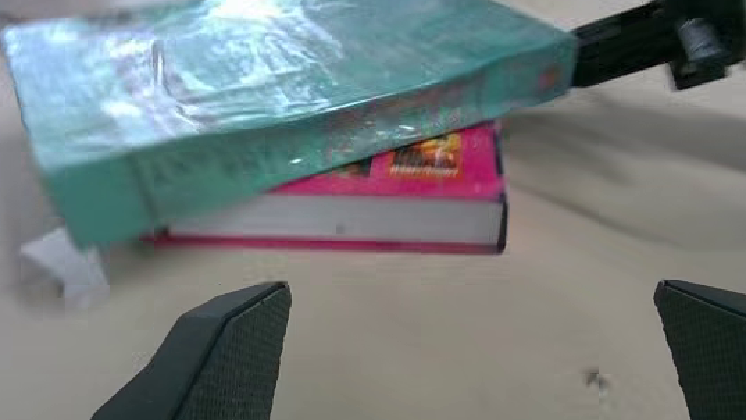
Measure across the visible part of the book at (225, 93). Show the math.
Physical size ≈ 22.2 cm
Opposite edges: (31, 142), (528, 18)
Size in pixels = √((528 - 31)² + (142 - 18)²) = 512 px
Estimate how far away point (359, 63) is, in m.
0.235
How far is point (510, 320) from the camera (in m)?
0.200
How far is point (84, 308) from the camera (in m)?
0.199
